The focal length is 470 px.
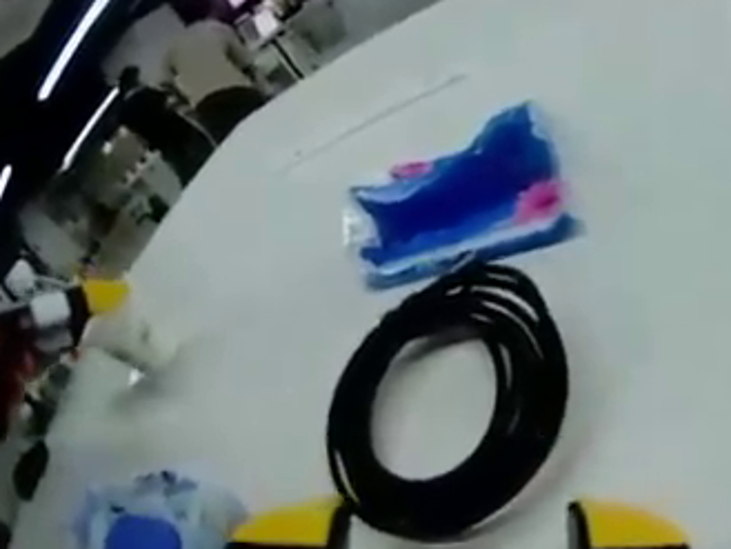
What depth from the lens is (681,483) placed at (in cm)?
10.6

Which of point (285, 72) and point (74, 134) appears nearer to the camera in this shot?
point (285, 72)

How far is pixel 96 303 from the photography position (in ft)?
1.11

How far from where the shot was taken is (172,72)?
242.7 centimetres

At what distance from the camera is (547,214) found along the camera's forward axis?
0.22 m

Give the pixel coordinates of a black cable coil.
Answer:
(452, 403)

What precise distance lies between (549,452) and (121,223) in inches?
227.34

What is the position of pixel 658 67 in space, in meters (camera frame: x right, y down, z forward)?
(0.198, -0.152, 0.258)

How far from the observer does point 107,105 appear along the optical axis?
15.715 feet

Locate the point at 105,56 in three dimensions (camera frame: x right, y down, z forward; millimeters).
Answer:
(-3252, -2597, 4550)

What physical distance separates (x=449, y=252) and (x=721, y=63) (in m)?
0.23

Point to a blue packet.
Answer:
(465, 196)

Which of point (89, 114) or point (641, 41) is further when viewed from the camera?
point (89, 114)

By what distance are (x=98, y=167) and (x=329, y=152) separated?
561.6 cm

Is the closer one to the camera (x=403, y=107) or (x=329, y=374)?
(x=329, y=374)

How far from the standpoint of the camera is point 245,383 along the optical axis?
0.980 feet

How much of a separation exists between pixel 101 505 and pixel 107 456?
3.71 inches

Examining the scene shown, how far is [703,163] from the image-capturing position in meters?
0.18

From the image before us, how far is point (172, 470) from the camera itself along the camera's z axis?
0.950ft
